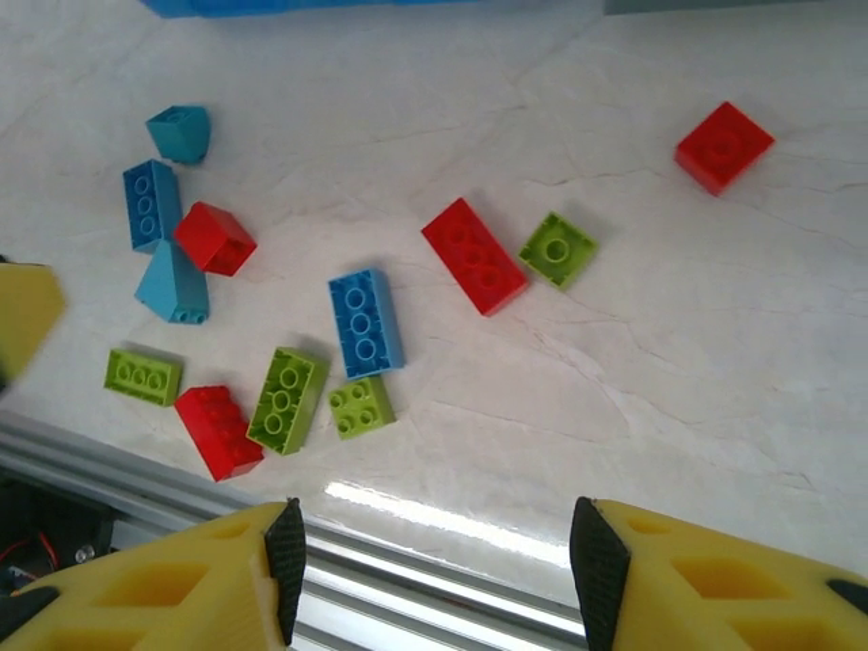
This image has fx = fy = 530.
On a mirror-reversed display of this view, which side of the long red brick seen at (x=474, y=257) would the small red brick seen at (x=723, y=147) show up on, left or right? left
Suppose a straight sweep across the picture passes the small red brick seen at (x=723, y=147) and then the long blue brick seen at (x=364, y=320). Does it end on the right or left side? left
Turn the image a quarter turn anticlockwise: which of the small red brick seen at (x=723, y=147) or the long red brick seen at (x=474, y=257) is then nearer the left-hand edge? the small red brick
